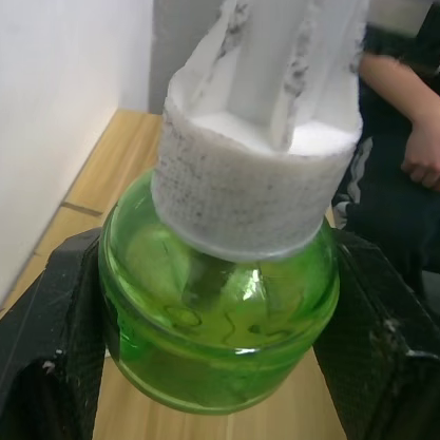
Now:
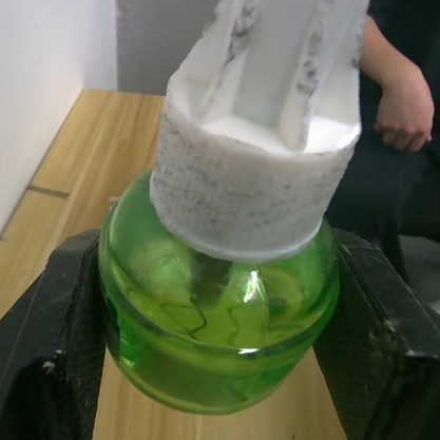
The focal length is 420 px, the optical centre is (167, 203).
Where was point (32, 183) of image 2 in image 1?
[66, 199]
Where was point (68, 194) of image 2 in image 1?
[100, 213]
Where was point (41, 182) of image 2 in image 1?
[75, 199]
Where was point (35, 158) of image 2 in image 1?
[70, 176]
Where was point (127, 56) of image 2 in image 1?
[159, 79]
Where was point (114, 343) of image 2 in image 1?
on the gripper
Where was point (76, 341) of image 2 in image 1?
on the gripper
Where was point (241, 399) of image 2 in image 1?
on the gripper
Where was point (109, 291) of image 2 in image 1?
on the gripper
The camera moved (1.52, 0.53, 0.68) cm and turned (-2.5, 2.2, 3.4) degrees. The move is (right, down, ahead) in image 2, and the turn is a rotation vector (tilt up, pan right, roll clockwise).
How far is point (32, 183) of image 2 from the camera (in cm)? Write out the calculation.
Same point in image 1: (66, 199)
Lens distortion: small
Corrected for the turn = (66, 199) rotated by (2.5, -2.2, -3.4) degrees = (48, 187)
Parallax in x = 48 - 32 = 16 px
Pixels from centre = 48 - 167 = -119 px
Depth = (focal length * move right - pixels from centre * move ahead) / parallax = (420 * 1.52 - (-119) * 0.68) / 16 = (638.4 - (-80.92)) / 16 = 719.32 / 16 = 45.0 cm
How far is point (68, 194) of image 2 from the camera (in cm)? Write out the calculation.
Same point in image 1: (100, 213)
Lens distortion: small
Corrected for the turn = (100, 213) rotated by (2.5, -2.2, -3.4) degrees = (84, 199)
Parallax in x = 84 - 68 = 16 px
Pixels from centre = 84 - 167 = -83 px
Depth = (focal length * move right - pixels from centre * move ahead) / parallax = (420 * 1.52 - (-83) * 0.68) / 16 = (638.4 - (-56.44)) / 16 = 694.84 / 16 = 43.4 cm
